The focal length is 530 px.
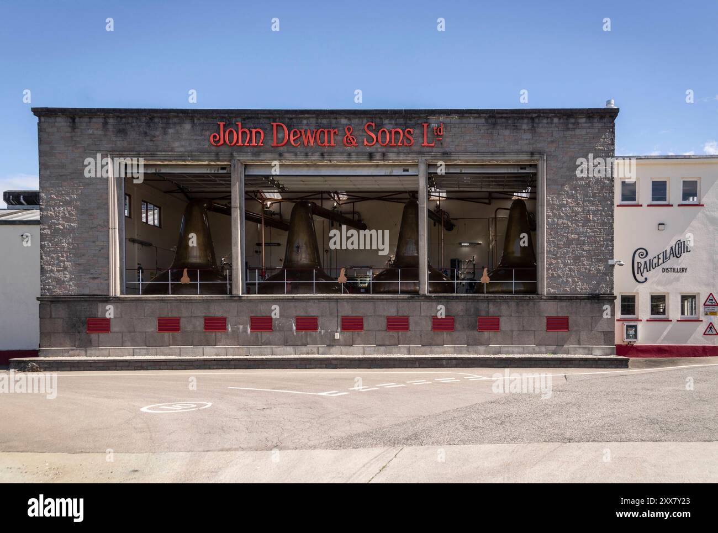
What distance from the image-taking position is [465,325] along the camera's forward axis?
65.4ft

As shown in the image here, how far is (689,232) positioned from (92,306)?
2484 centimetres

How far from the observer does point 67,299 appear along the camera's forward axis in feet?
64.0

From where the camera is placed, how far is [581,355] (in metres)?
19.7

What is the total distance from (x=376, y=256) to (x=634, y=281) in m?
14.4

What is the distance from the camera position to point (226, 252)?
32.5 metres

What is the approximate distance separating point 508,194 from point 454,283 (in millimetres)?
10080

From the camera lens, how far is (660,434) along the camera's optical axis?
28.6 feet

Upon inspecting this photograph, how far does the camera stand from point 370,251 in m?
32.5

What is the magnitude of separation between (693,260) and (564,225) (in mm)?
7707

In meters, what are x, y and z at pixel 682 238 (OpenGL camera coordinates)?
(14.19, 1.24, -23.09)

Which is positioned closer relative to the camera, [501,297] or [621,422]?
[621,422]

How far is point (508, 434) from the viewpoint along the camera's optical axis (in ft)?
28.9

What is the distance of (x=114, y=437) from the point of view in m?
9.02

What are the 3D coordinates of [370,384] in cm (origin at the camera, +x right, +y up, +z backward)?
(33, -338, -1514)

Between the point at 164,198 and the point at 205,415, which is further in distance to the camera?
the point at 164,198

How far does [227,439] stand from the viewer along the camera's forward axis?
8.70 m

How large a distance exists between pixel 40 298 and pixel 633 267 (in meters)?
24.4

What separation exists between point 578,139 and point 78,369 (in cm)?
2039

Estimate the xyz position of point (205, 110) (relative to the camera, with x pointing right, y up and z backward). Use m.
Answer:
(-5.75, 5.85, -19.75)

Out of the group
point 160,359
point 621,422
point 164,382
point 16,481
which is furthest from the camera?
point 160,359

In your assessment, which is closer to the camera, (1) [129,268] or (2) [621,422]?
(2) [621,422]

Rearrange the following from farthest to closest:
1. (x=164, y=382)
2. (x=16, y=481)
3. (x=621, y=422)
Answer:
1. (x=164, y=382)
2. (x=621, y=422)
3. (x=16, y=481)
